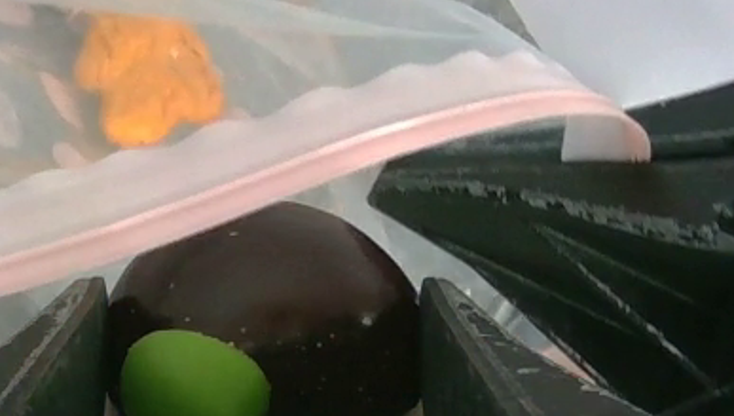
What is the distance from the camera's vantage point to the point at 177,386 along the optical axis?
12.1 centimetres

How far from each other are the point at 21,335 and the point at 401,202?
0.313 ft

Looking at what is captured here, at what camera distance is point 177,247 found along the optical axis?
0.14 meters

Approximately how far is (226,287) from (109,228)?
24mm

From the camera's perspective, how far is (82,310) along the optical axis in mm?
120

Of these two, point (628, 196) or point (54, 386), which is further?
point (628, 196)

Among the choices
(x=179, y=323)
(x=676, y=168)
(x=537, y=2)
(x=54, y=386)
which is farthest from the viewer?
(x=537, y=2)

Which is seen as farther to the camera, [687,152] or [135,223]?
[687,152]

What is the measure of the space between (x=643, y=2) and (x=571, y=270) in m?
0.49

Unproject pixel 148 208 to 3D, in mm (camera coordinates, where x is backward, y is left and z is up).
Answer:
(-115, 31, 0)

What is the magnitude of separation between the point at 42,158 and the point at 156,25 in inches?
3.64

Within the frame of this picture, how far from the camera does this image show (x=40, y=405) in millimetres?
92

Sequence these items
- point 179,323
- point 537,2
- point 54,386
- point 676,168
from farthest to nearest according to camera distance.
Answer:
point 537,2
point 676,168
point 179,323
point 54,386

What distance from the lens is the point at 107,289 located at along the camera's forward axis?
134 mm

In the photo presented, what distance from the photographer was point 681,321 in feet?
0.54

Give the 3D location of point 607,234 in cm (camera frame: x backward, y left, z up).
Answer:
(-15.7, -4.4, -0.5)

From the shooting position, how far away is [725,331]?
161 mm

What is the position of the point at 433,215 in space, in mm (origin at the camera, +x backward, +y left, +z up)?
(-183, -14, -2)

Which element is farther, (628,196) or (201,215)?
(628,196)

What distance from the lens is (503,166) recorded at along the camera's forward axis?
17.0 cm

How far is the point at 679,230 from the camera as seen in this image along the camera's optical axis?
14.4cm

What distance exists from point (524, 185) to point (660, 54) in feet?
1.66

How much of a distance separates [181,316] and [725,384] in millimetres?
105
